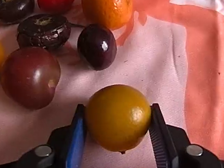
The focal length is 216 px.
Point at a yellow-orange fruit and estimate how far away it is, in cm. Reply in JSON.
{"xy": [118, 118], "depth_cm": 10.2}
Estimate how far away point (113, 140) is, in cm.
10.3
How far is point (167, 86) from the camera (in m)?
0.14
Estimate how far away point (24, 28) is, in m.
0.15
